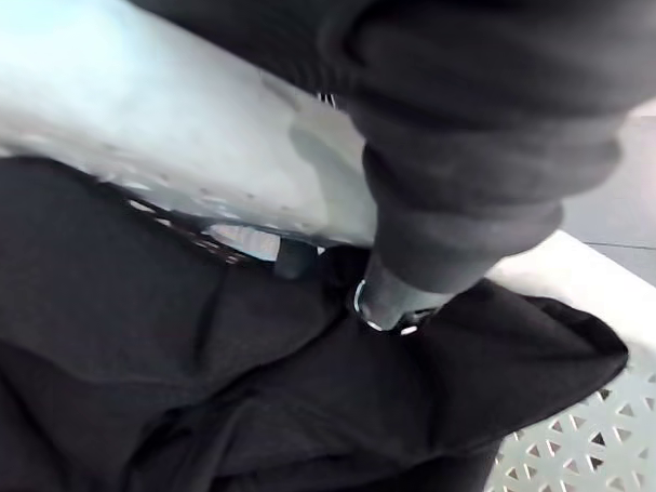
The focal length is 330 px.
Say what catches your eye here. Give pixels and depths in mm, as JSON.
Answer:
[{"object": "black garment", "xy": [147, 370], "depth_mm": 89}]

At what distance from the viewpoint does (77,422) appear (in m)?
0.094

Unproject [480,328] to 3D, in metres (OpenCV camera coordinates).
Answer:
(0.048, 0.026, 0.101)

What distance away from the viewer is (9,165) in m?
0.086

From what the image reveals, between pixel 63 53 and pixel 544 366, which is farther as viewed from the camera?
pixel 544 366

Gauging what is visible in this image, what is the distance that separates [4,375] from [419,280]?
11.8 cm

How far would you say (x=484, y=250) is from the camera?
0.227 ft

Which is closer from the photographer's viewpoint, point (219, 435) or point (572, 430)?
point (219, 435)

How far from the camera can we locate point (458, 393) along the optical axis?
0.100 metres

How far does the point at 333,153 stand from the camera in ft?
0.261

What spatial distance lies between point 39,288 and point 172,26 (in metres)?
0.072

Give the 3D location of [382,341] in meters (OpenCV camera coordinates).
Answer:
(0.018, 0.031, 0.104)

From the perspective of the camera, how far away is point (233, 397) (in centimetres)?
9.6

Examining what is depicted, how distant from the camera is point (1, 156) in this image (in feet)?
0.283

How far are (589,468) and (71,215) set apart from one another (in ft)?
0.799

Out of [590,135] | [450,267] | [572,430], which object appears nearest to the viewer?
[590,135]

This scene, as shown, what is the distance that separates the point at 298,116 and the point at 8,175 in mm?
76

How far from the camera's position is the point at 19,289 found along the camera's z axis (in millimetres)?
85
